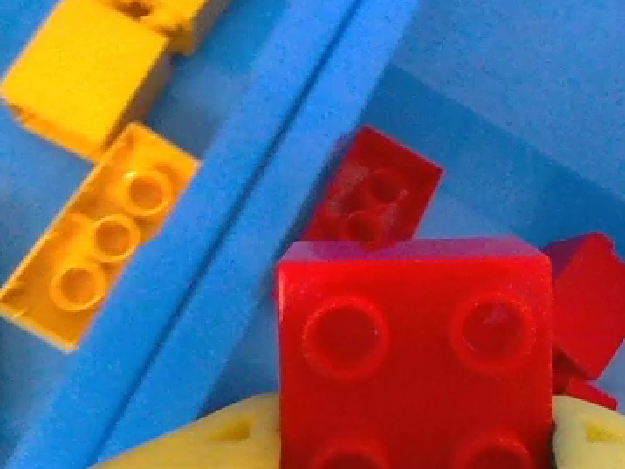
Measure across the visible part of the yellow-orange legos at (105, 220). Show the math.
Actual span ≈ 6.4 cm
Edges: (31, 328), (163, 139)
Apparent span = √((163 − 31)² + (328 − 139)²) = 231 px
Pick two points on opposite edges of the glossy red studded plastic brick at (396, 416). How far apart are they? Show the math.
Actual span ≈ 3.0 cm
Edges: (280, 416), (552, 416)
Apparent span = 552 − 280 = 272 px
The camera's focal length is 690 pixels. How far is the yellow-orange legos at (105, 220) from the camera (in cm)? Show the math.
Depth = focal length × actual span ÷ apparent span = 690 × 6.4 ÷ 231 = 19.1 cm
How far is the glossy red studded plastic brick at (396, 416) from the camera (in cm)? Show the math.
Depth = focal length × actual span ÷ apparent span = 690 × 3.0 ÷ 272 = 7.6 cm
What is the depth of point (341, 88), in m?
0.136
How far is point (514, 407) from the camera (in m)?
0.077
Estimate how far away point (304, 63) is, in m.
0.134
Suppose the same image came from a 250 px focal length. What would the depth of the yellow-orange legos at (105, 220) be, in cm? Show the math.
Depth = focal length × actual span ÷ apparent span = 250 × 6.4 ÷ 231 = 6.9 cm
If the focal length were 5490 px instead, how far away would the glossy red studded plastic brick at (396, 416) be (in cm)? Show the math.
Depth = focal length × actual span ÷ apparent span = 5490 × 3.0 ÷ 272 = 60.6 cm
